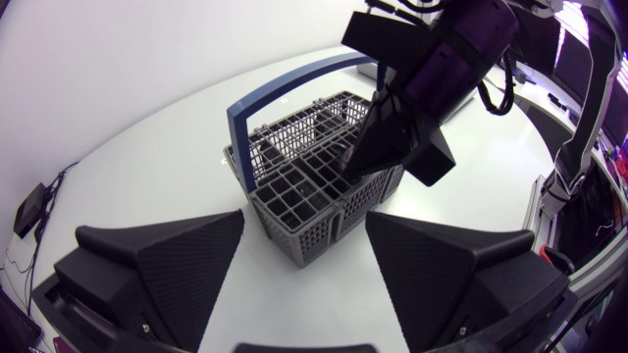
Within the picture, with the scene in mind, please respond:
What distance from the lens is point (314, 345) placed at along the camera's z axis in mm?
198

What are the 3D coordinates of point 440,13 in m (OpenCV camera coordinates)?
(0.092, -0.100, 0.106)

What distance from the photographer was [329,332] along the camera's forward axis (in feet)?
0.69

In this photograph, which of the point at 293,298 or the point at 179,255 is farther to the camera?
the point at 293,298

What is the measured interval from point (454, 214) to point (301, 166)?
27.7 cm

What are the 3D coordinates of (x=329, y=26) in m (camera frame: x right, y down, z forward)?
(0.102, -0.561, 0.815)

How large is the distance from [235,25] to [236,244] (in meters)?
0.72

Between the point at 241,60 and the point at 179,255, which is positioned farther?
the point at 241,60

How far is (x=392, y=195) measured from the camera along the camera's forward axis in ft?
1.13

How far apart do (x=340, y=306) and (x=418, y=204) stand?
0.670ft

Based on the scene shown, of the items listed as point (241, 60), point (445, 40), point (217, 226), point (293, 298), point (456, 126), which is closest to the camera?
point (217, 226)

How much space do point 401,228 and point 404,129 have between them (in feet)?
0.26

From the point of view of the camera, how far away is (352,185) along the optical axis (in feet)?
0.73

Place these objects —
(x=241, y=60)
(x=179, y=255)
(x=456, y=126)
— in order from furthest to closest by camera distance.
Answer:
(x=241, y=60) → (x=456, y=126) → (x=179, y=255)

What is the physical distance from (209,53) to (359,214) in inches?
25.37

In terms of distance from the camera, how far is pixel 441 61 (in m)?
0.11

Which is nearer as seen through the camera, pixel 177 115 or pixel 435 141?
pixel 435 141

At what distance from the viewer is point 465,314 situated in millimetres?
36

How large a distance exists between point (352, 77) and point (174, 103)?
1.881 ft

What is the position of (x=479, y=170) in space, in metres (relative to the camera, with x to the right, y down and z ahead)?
(0.372, 0.022, 0.368)

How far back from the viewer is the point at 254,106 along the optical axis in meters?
0.17

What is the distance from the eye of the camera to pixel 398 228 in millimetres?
78

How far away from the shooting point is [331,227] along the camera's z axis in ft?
0.78
